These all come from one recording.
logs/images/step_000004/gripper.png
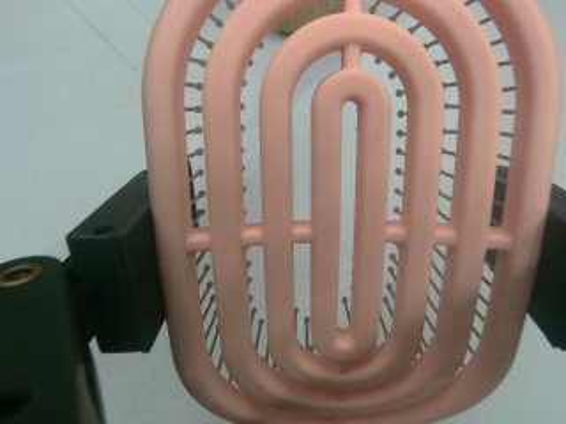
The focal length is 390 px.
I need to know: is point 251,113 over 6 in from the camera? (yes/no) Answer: Yes
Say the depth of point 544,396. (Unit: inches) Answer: I'd say 6.9 in.
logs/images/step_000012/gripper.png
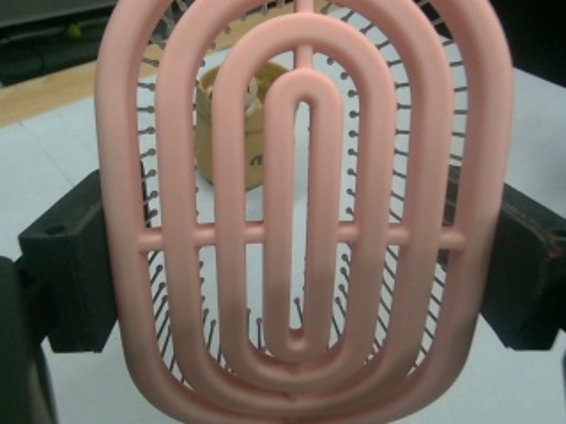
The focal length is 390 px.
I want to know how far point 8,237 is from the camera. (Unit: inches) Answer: 10.3 in.
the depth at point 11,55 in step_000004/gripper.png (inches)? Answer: Roughly 9.8 in from the viewpoint.
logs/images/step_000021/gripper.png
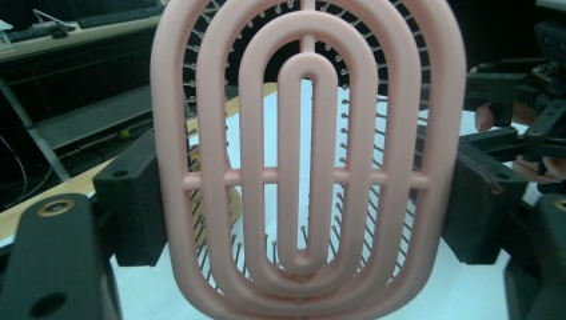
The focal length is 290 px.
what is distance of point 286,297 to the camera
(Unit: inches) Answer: Around 3.4 in.
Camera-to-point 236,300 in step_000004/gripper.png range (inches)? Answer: 3.0 in.
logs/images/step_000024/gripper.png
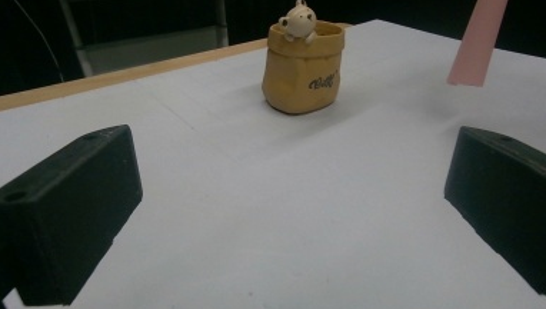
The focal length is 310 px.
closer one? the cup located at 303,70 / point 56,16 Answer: The cup located at 303,70.
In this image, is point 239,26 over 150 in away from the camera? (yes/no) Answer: No
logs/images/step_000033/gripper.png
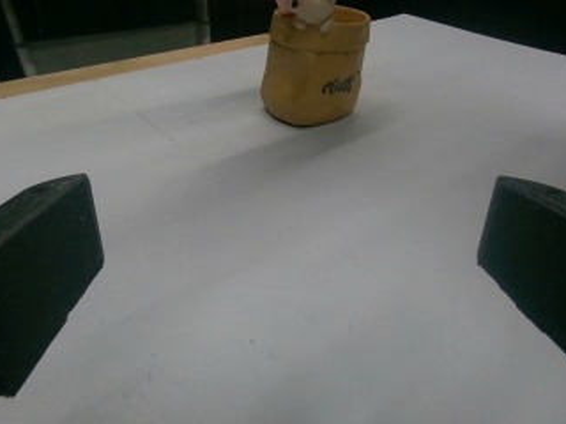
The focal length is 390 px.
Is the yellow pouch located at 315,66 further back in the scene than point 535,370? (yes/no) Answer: Yes
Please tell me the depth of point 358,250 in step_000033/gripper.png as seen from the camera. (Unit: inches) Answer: Roughly 8.1 in.
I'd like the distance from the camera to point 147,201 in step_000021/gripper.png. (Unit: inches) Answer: 2.8 in, roughly.
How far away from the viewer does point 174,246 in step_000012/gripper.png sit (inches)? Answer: Maybe 2.7 in.
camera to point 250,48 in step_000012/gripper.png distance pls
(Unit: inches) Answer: I'd estimate 2.5 in.
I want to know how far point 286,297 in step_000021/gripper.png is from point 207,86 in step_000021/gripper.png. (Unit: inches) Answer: My estimate is 2.5 in.
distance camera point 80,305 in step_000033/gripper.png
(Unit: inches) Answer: I'd say 6.6 in.
